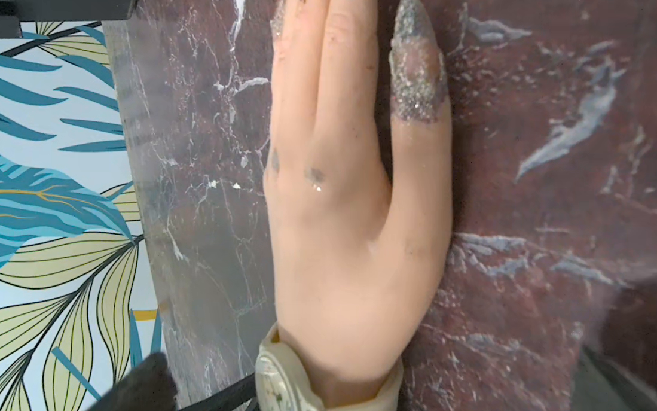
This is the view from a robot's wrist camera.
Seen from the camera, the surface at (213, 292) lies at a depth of 16.1 inches.
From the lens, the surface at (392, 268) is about 5.0 inches away.
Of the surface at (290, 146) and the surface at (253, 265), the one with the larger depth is the surface at (253, 265).
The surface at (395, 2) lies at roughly 5.2 inches from the camera.
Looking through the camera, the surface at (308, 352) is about 5.9 inches away.
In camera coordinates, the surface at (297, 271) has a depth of 5.7 inches.
